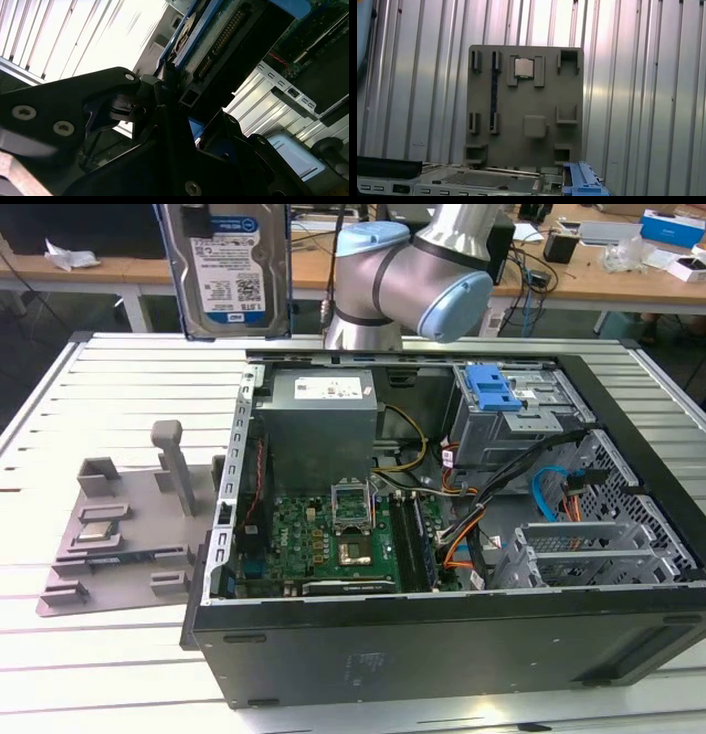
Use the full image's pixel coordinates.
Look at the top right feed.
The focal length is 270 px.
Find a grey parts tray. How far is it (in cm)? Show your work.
Position in the image: (504, 107)
Endpoints: (521, 167), (525, 46)
Apparent size = √((525 - 521)² + (167 - 46)²) = 121 px
True size ≈ 21.9 cm
Depth = focal length · true size / apparent size = 270 · 21.9 / 121 = 48.9 cm
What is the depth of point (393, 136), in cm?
48.0
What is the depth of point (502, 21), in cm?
49.5
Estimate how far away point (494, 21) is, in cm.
49.4
